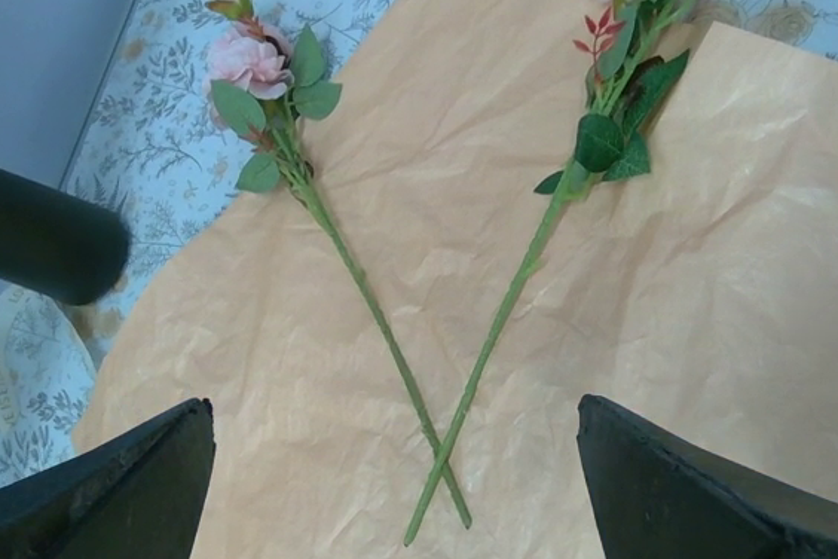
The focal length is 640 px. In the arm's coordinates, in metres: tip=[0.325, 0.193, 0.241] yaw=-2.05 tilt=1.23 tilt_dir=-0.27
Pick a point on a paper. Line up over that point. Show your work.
Paper: pixel (774, 290)
Spot straight below the gripper: (616, 478)
Gap right in the picture ~ 0.087 m
Gap up in the picture ~ 0.081 m
Picture right, in the arm's axes = (cos(yaw), sin(yaw)) = (cos(-2.05), sin(-2.05)) = (-0.461, -0.887)
Picture up, in the arm's axes = (-sin(yaw), cos(yaw)) = (0.887, -0.461)
Move = gap right * picture right + gap up * picture up = 0.087 * (-0.461, -0.887) + 0.081 * (0.887, -0.461) = (0.032, -0.115) m
Target = tip + move = (0.325, 0.193) + (0.032, -0.115) = (0.357, 0.078) m
Distance to move = sqrt(0.032**2 + (-0.115)**2) = 0.119 m
Lined up before moving (within 0.02 m)? 0.119 >= 0.02, so no
